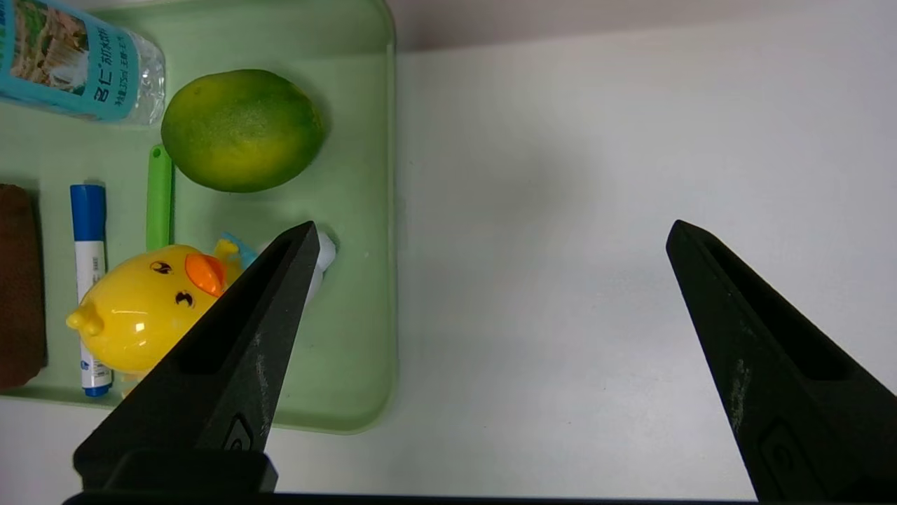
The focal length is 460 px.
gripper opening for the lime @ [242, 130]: 83 millimeters.
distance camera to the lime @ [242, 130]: 231 millimeters.
